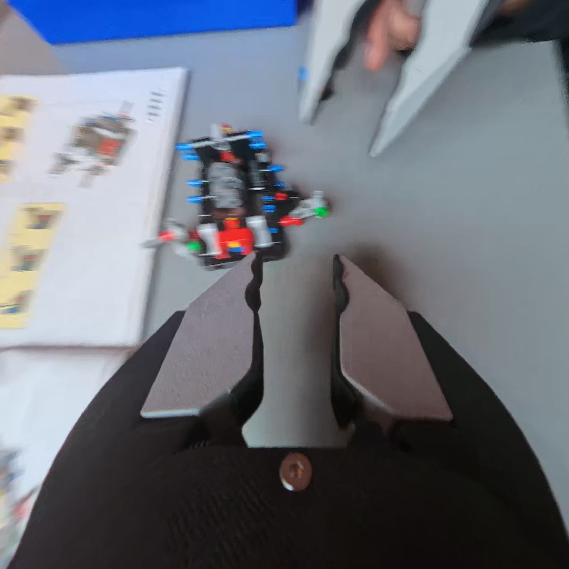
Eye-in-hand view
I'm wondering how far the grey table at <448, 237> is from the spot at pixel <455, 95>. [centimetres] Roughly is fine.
About 13 cm, straight-line.
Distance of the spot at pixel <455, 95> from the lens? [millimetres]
It's roughly 217 mm from the lens.
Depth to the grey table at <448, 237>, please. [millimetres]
It's 179 mm away.
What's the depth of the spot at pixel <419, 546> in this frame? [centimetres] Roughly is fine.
It's 4 cm away.
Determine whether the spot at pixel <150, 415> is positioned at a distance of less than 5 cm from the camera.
no
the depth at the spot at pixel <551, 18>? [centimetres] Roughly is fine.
21 cm from the camera.
